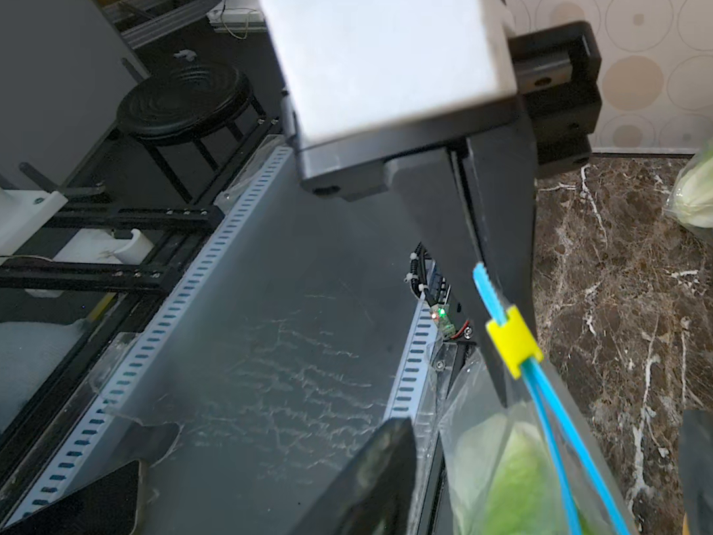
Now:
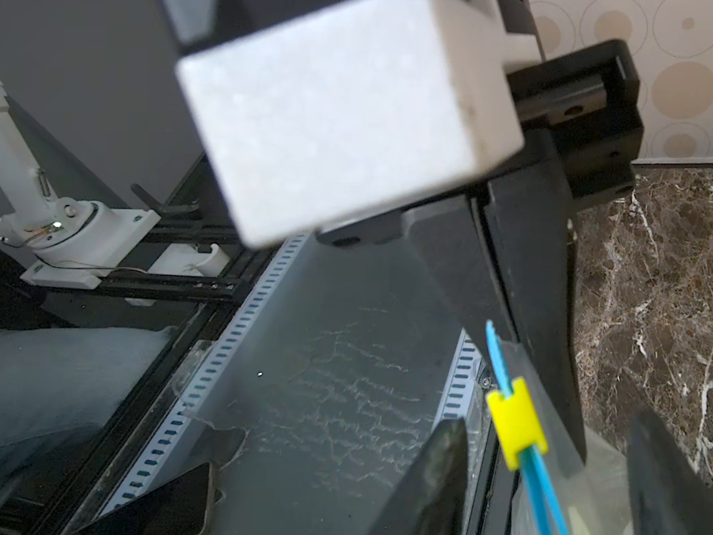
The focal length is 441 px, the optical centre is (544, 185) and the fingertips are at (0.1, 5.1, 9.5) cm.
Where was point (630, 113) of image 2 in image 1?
[590, 89]
